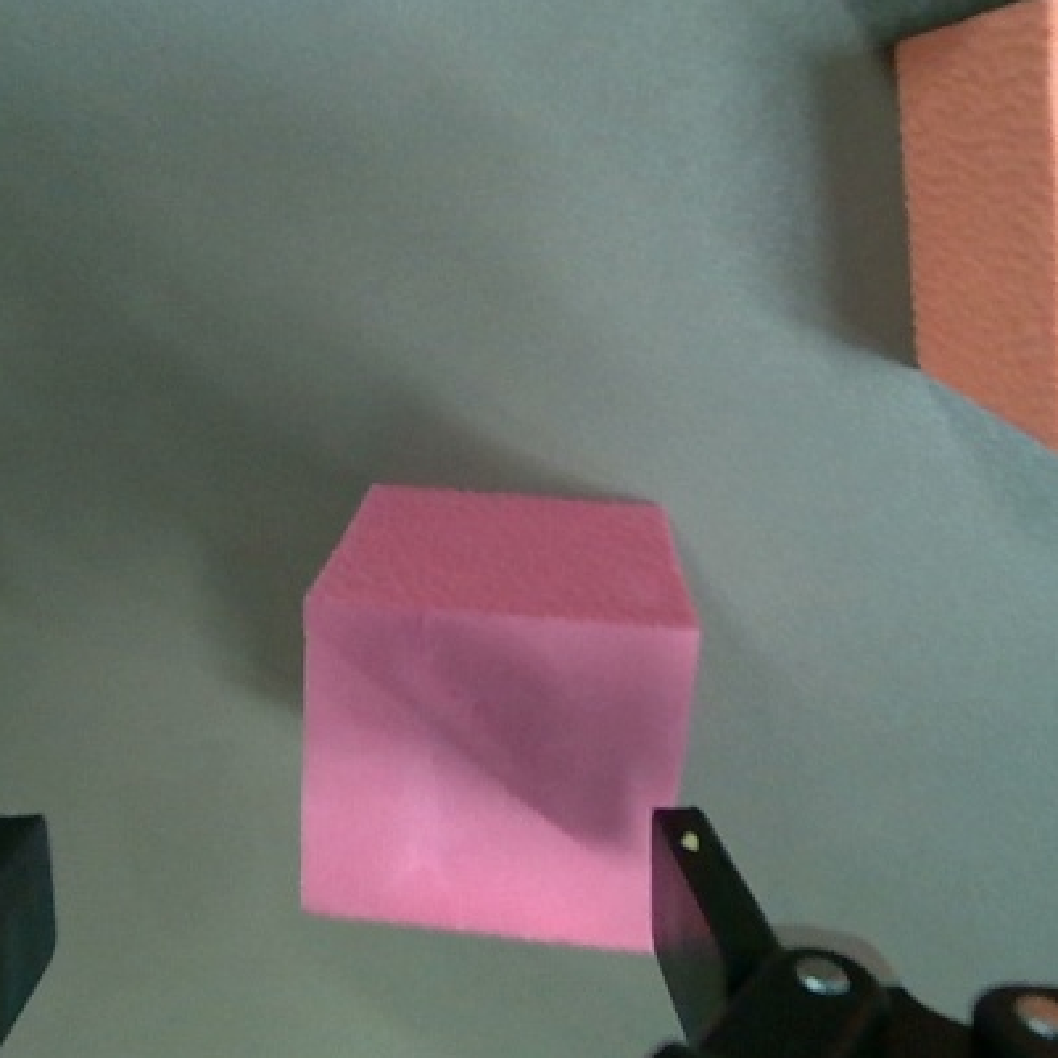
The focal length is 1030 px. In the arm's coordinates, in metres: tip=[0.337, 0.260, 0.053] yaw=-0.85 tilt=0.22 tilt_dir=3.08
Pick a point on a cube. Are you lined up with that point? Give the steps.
Cube: at (494, 726)
Where the gripper would land: (353, 824)
Offset right in the picture ≈ 0.023 m
Offset up in the picture ≈ 0.020 m
Picture right, in the arm's axes = (cos(yaw), sin(yaw)) = (cos(-0.85), sin(-0.85)) = (0.660, -0.751)
Picture up, in the arm's axes = (-sin(yaw), cos(yaw)) = (0.751, 0.660)
Move = offset right · picture right + offset up · picture up = 0.023 · (0.660, -0.751) + 0.020 · (0.751, 0.660) = (0.030, -0.004) m
Goal = tip + move = (0.337, 0.260) + (0.030, -0.004) = (0.367, 0.256) m
Length of the move = √(0.030² + (-0.004)²) = 0.030 m
Lined up (within 0.02 m)? 0.030 ≥ 0.02, so no
